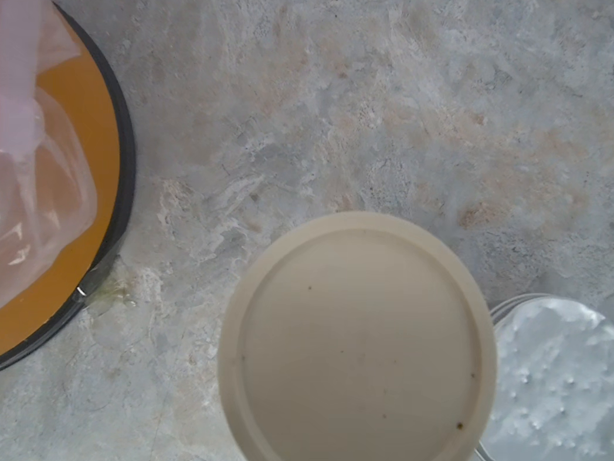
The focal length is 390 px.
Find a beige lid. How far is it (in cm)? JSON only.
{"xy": [358, 366], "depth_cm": 11.2}
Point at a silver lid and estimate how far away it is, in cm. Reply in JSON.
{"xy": [565, 389], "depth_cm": 17.9}
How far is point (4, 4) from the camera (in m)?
0.121
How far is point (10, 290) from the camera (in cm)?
14.4
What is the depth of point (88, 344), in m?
0.226
